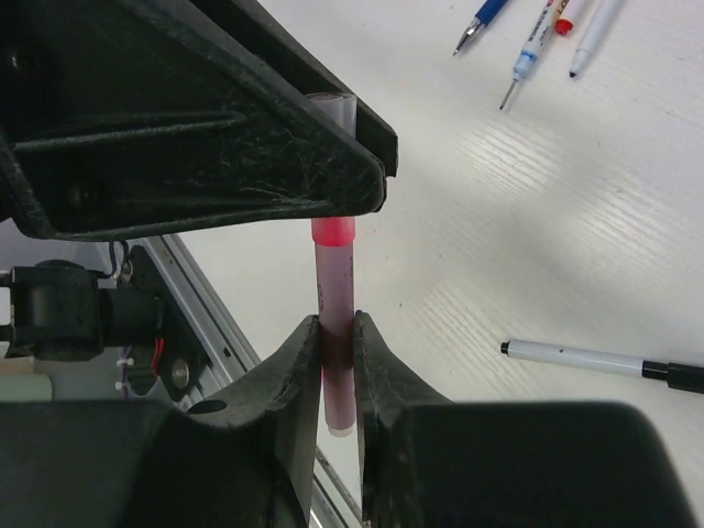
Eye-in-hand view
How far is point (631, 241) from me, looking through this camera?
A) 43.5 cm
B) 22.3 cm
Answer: B) 22.3 cm
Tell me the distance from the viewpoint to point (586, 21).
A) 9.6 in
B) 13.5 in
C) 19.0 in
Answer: A) 9.6 in
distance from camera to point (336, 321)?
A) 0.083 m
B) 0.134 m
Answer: B) 0.134 m
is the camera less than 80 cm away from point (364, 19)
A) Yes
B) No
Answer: A) Yes
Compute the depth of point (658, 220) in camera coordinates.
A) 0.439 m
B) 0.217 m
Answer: B) 0.217 m
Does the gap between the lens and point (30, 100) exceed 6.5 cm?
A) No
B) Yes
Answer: B) Yes
